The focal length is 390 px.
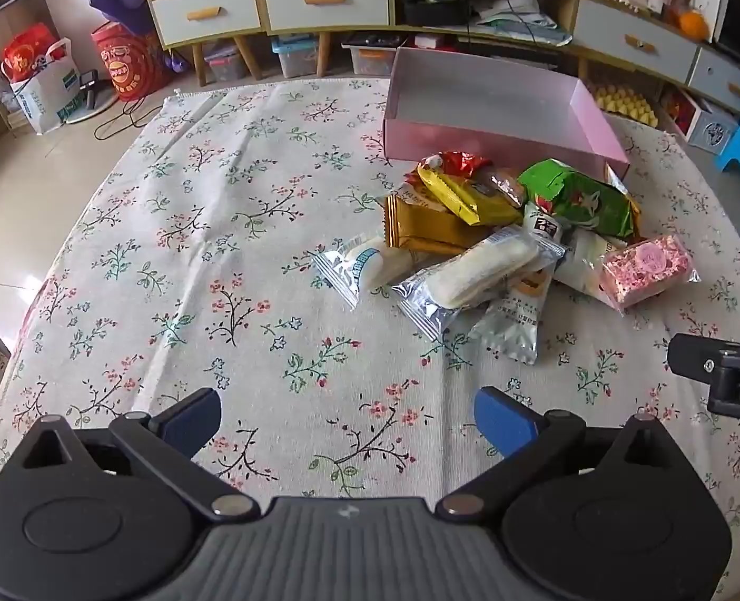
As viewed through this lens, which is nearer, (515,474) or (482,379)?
(515,474)

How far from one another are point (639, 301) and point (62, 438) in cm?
36.4

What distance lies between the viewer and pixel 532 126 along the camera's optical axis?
0.403 meters

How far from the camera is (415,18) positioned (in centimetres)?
89.2

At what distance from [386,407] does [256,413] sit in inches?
3.19

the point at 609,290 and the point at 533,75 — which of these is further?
the point at 533,75

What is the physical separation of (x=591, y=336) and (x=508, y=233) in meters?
0.100

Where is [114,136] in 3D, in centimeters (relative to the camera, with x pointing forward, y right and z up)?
(104.7, -87.0, 56.9)

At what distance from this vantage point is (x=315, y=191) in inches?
13.26

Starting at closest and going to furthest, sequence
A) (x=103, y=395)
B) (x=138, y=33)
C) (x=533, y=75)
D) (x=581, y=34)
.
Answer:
(x=103, y=395)
(x=533, y=75)
(x=581, y=34)
(x=138, y=33)

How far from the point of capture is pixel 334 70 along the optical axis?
1128 mm

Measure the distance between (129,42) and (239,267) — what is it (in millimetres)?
1366

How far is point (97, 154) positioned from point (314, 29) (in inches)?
32.11

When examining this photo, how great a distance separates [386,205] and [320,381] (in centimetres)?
12.5

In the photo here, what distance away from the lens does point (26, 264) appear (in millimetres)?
777

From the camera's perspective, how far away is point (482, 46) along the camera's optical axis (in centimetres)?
94.1

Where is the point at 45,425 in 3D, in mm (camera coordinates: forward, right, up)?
(68, -80, -31)

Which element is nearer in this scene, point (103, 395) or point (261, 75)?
point (103, 395)

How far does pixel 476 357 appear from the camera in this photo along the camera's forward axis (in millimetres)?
251

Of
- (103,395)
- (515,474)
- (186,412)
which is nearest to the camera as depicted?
(515,474)

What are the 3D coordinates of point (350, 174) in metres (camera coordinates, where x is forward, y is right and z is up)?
(0.347, -0.017, 0.116)

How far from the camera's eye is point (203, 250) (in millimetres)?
301

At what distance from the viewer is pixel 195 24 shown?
0.920 meters
